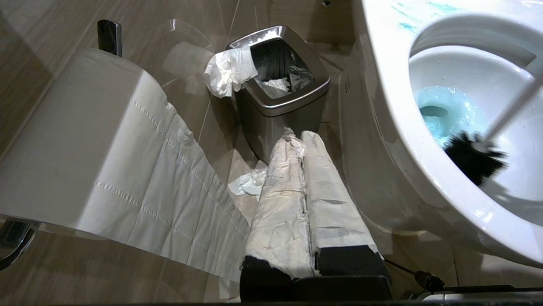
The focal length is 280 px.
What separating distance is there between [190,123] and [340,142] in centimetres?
53.0

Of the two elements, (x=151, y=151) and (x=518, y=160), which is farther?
(x=518, y=160)

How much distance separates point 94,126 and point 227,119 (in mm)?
595

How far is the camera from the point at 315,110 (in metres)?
0.63

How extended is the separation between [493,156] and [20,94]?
1.682 feet

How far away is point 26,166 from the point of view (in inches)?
5.24

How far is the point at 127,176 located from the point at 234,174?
0.66 m

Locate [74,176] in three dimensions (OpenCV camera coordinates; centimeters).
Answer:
(-9.9, 0.9, 13.9)

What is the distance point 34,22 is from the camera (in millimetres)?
198

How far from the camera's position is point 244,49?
0.57 m

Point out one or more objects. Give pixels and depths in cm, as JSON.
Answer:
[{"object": "toilet paper roll", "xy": [85, 140], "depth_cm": 14.6}]

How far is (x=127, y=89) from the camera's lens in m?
0.17

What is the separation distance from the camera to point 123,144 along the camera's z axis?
16.0 centimetres

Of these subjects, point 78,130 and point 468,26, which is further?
point 468,26

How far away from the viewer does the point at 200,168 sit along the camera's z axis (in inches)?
10.91

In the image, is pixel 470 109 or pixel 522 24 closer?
pixel 522 24

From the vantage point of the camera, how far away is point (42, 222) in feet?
0.42

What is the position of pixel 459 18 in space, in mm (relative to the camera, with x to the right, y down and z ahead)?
(326, -241, 476)
